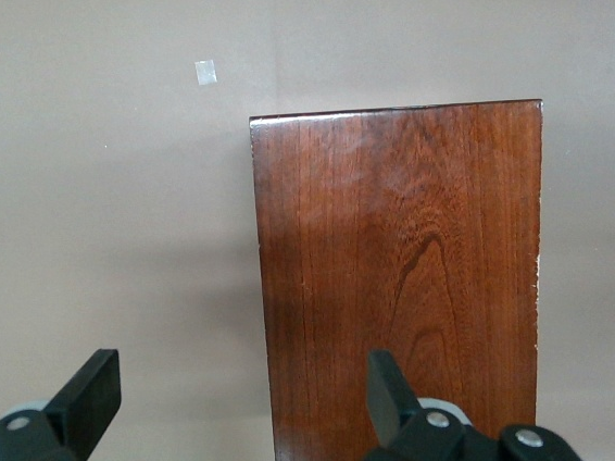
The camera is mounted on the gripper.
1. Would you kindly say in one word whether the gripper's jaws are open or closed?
Open
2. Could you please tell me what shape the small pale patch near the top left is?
It is roughly square.
3. Say whether the arm needs to shift left or right to align with the polished dark reddish-brown wooden box seen at (398, 266). Return JSON.
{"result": "right"}
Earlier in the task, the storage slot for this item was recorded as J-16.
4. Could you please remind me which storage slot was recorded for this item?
Slot J-16
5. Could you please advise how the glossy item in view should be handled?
Grip it gently and evenly by its sides, taking care not to scratch the shiny surface or chip the edges further.
